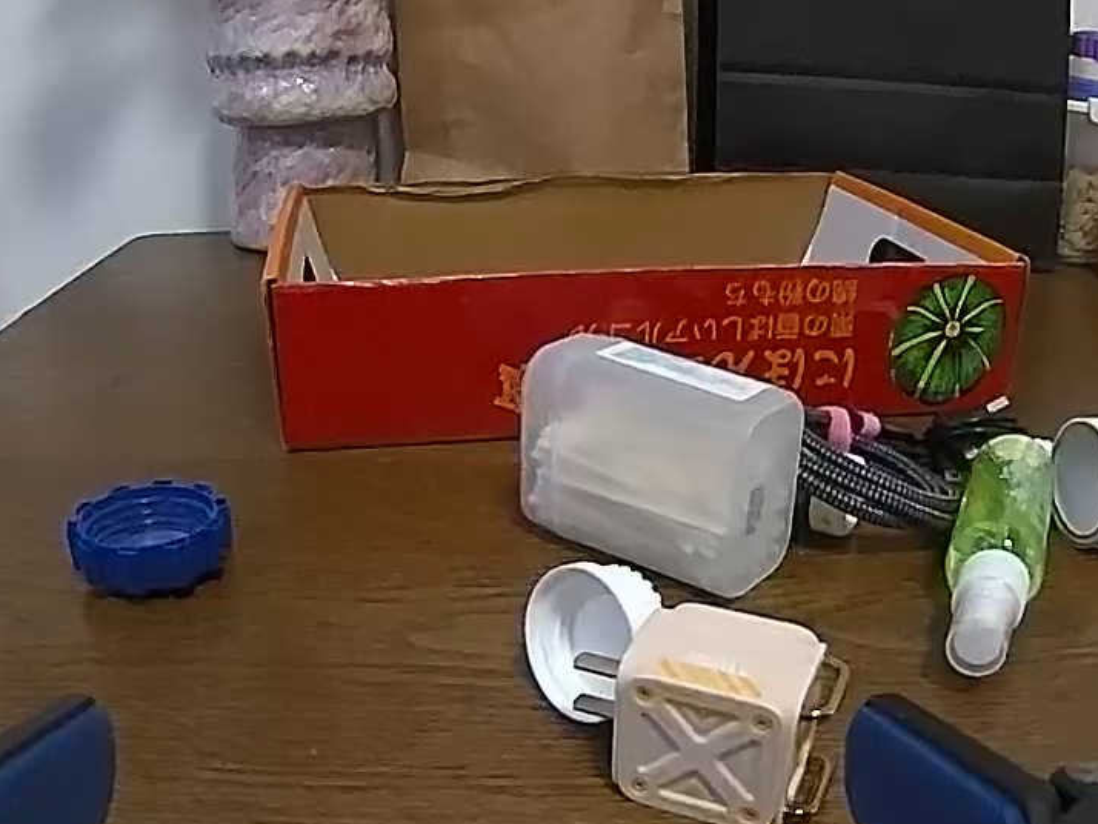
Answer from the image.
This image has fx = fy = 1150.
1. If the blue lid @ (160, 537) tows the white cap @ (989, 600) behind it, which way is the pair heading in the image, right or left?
left
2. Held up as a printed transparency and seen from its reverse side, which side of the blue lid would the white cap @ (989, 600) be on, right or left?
left
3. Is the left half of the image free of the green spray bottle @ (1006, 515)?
yes
